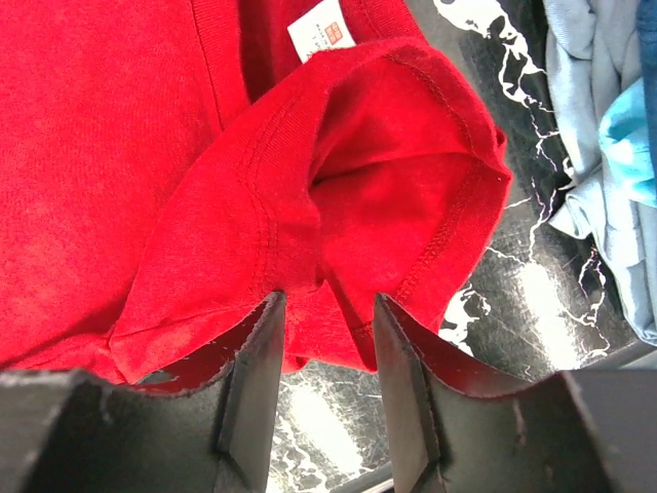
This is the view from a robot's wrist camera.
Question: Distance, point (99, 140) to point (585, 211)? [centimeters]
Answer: Approximately 23.0cm

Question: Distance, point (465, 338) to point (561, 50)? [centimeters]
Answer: Approximately 15.8cm

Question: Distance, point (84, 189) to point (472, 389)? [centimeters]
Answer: Approximately 18.0cm

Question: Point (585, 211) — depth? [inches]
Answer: Approximately 7.9in

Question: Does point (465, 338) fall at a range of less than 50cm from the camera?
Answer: Yes

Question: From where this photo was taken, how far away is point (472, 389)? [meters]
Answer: Approximately 0.062m

